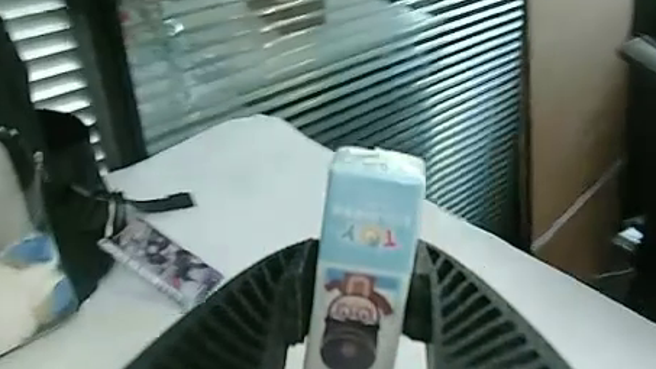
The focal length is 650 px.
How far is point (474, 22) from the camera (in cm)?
116.3
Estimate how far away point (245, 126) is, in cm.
83.3
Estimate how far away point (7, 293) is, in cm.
48.2
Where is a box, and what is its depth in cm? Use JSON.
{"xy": [375, 191], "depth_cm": 12.8}
